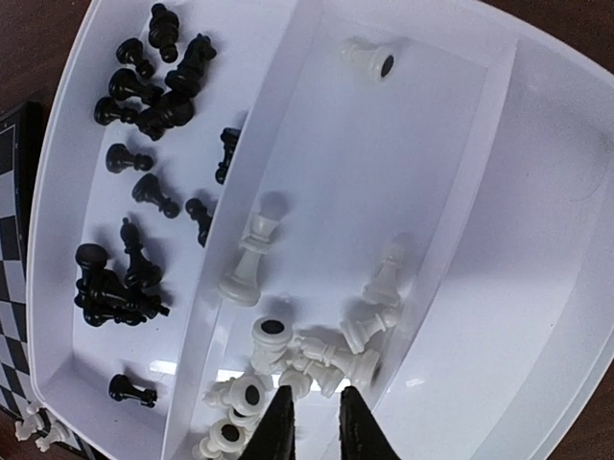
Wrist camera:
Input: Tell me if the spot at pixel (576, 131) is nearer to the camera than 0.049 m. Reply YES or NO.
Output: NO
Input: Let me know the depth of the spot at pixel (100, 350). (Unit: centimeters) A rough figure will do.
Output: ~17 cm
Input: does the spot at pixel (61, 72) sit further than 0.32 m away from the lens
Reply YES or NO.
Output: NO
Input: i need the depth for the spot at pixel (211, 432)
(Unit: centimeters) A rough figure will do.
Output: ~14 cm
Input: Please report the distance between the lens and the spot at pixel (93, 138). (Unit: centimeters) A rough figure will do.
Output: ~15 cm
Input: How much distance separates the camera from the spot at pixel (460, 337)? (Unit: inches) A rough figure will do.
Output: ~5 in
